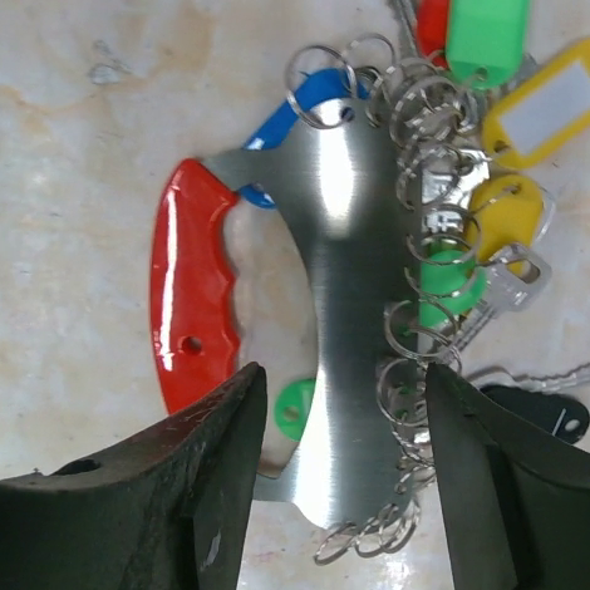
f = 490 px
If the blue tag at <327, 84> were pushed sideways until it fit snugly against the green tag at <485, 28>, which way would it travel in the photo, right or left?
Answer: right
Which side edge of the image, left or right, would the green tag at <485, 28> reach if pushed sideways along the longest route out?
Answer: left
